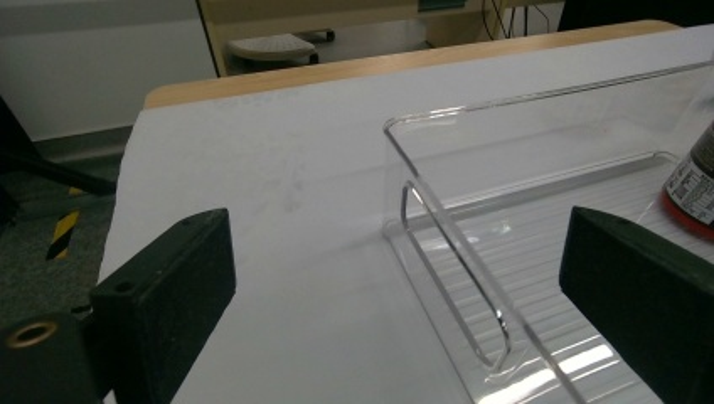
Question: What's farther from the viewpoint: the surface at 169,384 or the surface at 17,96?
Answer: the surface at 17,96

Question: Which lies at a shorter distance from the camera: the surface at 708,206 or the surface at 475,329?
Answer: the surface at 475,329

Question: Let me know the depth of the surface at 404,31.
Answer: 2192 millimetres

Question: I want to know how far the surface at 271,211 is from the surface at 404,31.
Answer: 2224 millimetres

